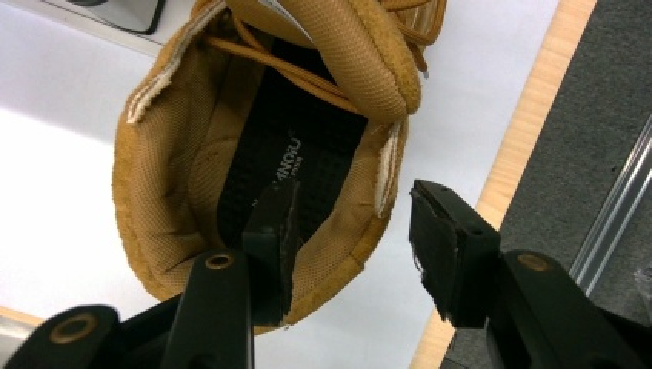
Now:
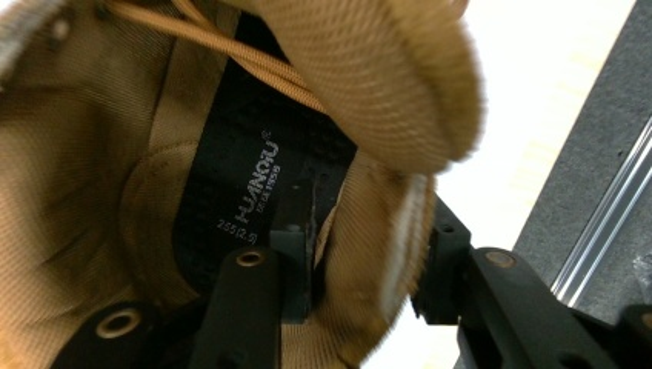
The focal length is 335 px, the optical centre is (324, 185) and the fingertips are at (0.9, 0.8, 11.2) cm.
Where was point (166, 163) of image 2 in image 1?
[217, 153]
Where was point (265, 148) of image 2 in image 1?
[290, 143]
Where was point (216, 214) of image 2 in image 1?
[251, 195]
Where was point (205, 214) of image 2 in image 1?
[242, 195]
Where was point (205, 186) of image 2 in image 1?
[243, 173]
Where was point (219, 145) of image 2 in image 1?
[255, 141]
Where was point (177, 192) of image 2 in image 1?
[222, 177]
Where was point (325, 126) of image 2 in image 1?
[337, 127]
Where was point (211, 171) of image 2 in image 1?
[248, 161]
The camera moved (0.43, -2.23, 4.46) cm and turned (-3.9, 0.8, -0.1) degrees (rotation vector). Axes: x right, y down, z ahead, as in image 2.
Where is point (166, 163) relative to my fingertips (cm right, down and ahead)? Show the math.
Same point in image 1: (217, 153)
Lens distortion: small
With the camera's turn undone = (217, 153) rotated by (3.9, -0.8, 0.1) degrees = (211, 129)
Shift in x = 211 - 166 = 45 px
Pixels from centre = 211 - 324 = -113 px
Depth = (focal length * move right - pixels from centre * move ahead) / shift = (335 * 0.43 - (-113) * 4.46) / 45 = (144.05 - (-503.98)) / 45 = 648.03 / 45 = 14.4 cm
Right of the camera = (x - centre x) * depth / focal length = (166 - 324) * 14.4 / 335 = -6.8 cm
Down from the camera = (y - centre y) * depth / focal length = (163 - 185) * 14.4 / 335 = -0.9 cm
From the fingertips = (right, down, depth) - fingertips = (-6.8, -0.9, 14.4) - (0.9, 0.8, 11.2) = (-7.7, -1.7, 3.2) cm
Between the fingers? no
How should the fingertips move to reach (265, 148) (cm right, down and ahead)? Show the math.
Same point in image 1: (290, 143)
Lens distortion: small
With the camera's turn undone = (290, 143) rotated by (3.9, -0.8, 0.1) degrees = (285, 119)
Shift in y = 119 - 148 = -29 px
Pixels from centre = 119 - 185 = -66 px
Depth = (focal length * move down - pixels from centre * move ahead) / shift = (335 * (-2.23) - (-66) * 4.46) / (-29) = (-747.05 - (-294.36)) / (-29) = -452.69 / (-29) = 15.6 cm
Right of the camera = (x - centre x) * depth / focal length = (265 - 324) * 15.6 / 335 = -2.7 cm
Down from the camera = (y - centre y) * depth / focal length = (148 - 185) * 15.6 / 335 = -1.7 cm
From the fingertips = (right, down, depth) - fingertips = (-2.7, -1.7, 15.6) - (0.9, 0.8, 11.2) = (-3.6, -2.5, 4.4) cm
Between the fingers? no
